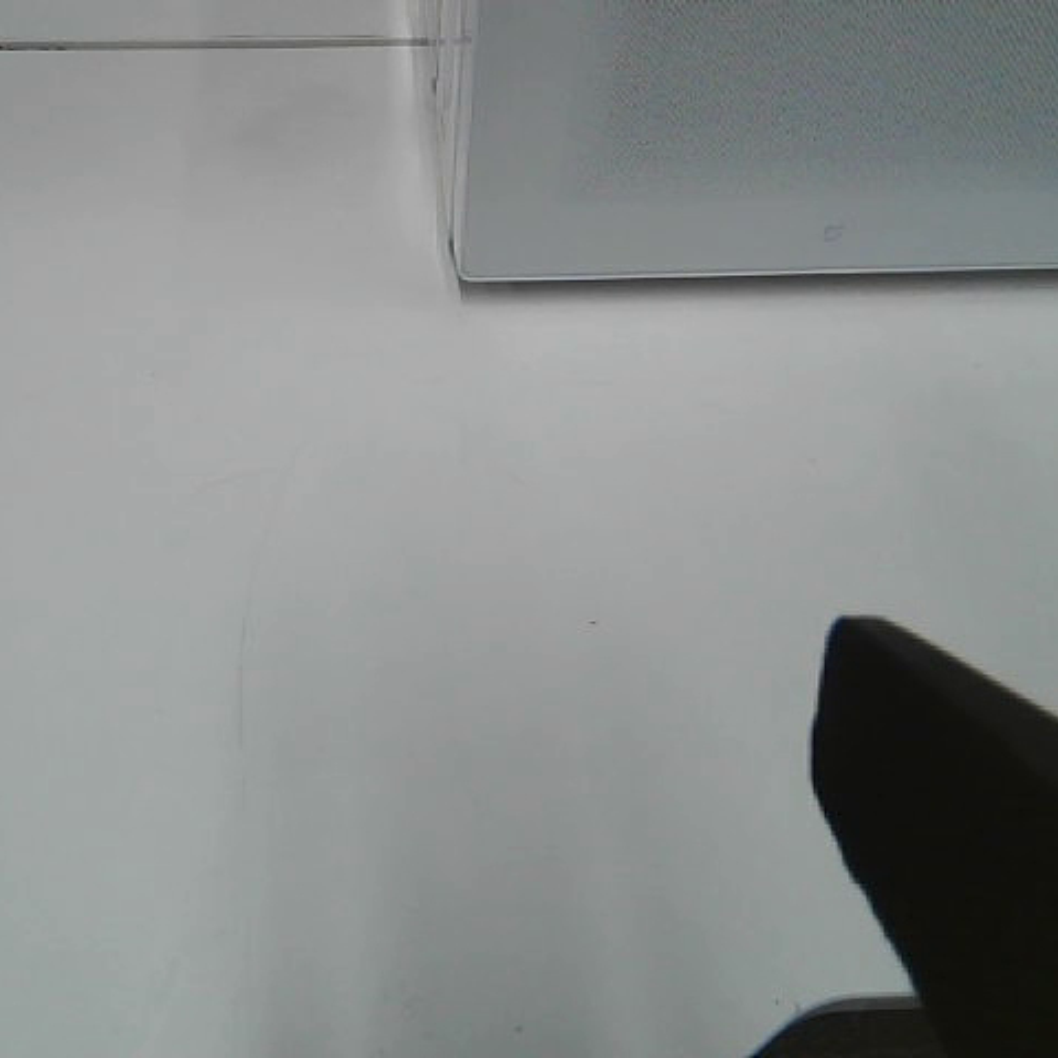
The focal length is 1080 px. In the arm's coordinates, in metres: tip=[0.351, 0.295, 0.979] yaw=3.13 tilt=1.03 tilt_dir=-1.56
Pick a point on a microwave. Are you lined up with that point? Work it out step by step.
Microwave: pixel (624, 137)
Going straight down, the gripper lands: below the picture
Offset right in the picture ≈ 0.095 m
Offset up in the picture ≈ 0.353 m
Picture right, in the arm's axes = (cos(yaw), sin(yaw)) = (cos(3.13), sin(3.13)) = (-1.000, 0.012)
Picture up, in the arm's axes = (-sin(yaw), cos(yaw)) = (-0.012, -1.000)
Move = offset right × picture right + offset up × picture up = 0.095 × (-1.000, 0.012) + 0.353 × (-0.012, -1.000) = (-0.099, -0.352) m
Target = tip + move = (0.351, 0.295) + (-0.099, -0.352) = (0.252, -0.057) m
Distance to move = √((-0.099)² + (-0.352)²) = 0.366 m
Lined up (within 0.02 m)? 0.366 ≥ 0.02, so no
